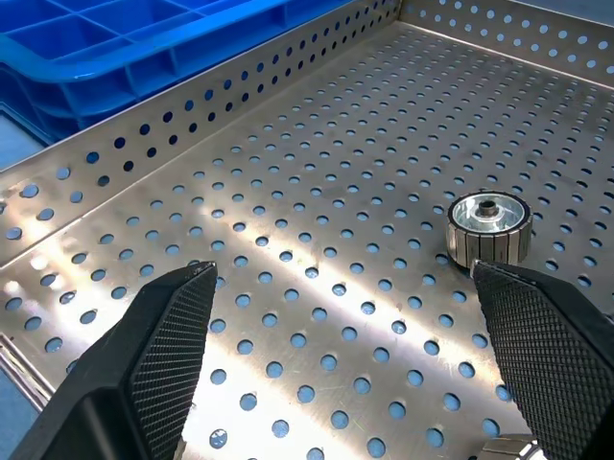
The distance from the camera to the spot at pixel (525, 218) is 17.4 centimetres.
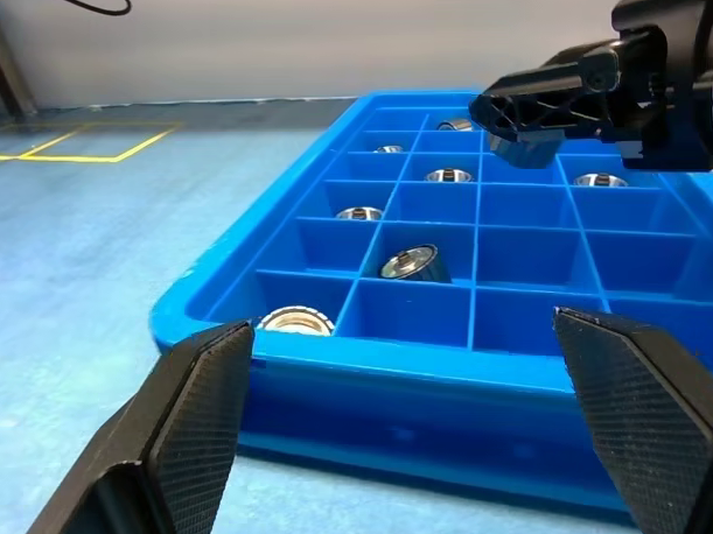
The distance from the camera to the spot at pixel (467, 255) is 24.6 centimetres.
